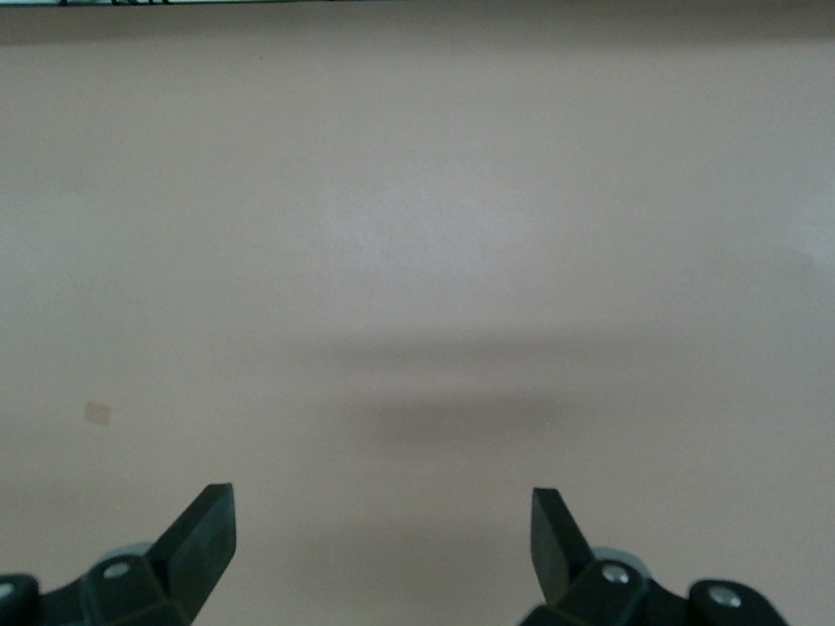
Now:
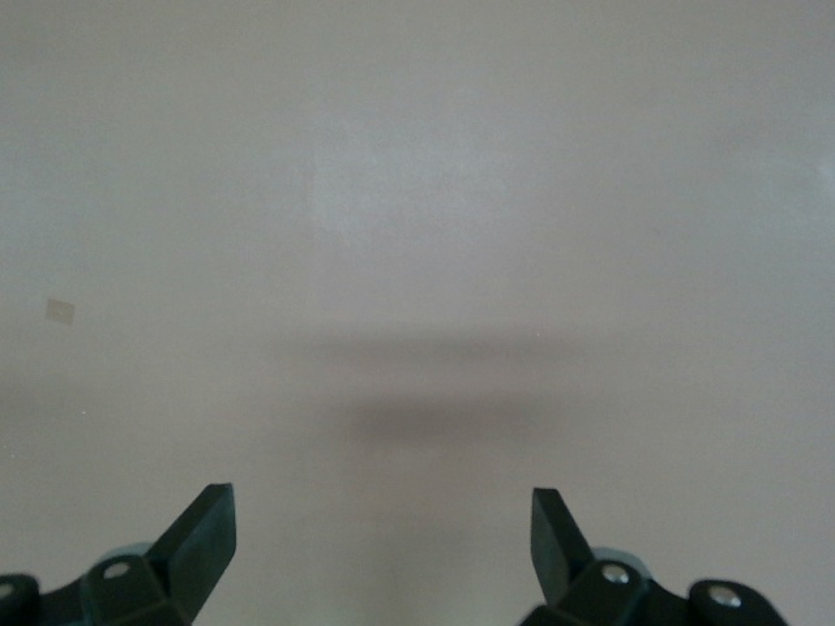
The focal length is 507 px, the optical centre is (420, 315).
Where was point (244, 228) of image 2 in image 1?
[267, 333]
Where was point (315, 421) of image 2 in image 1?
[336, 513]
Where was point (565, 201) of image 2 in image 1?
[569, 298]
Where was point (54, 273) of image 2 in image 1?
[93, 378]
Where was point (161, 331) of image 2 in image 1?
[191, 431]
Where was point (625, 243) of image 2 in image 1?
[630, 335]
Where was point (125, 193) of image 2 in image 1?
[158, 304]
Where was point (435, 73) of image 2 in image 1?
[441, 184]
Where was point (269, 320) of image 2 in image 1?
[291, 417]
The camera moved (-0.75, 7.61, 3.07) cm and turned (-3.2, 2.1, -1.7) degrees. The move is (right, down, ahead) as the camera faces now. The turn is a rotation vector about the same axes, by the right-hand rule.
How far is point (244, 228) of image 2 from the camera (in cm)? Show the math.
In image 1: (267, 333)
Lens distortion: small
Without the rotation = (267, 333) rotated by (3.2, -2.1, 1.7) degrees = (246, 300)
Parallax in y = 300 - 228 = 72 px
Pixels from centre = 300 - 315 = -15 px
Depth = (focal length * move down - pixels from centre * move ahead) / parallax = (507 * 7.61 - (-15) * 3.07) / 72 = (3858.27 - (-46.05)) / 72 = 3904.32 / 72 = 54.2 cm
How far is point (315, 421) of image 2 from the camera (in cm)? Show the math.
In image 1: (336, 513)
Lens distortion: small
Without the rotation = (336, 513) rotated by (3.2, -2.1, 1.7) degrees = (313, 479)
Parallax in y = 479 - 421 = 58 px
Pixels from centre = 479 - 315 = 164 px
Depth = (focal length * move down - pixels from centre * move ahead) / parallax = (507 * 7.61 - 164 * 3.07) / 58 = (3858.27 - 503.48) / 58 = 3354.79 / 58 = 57.8 cm
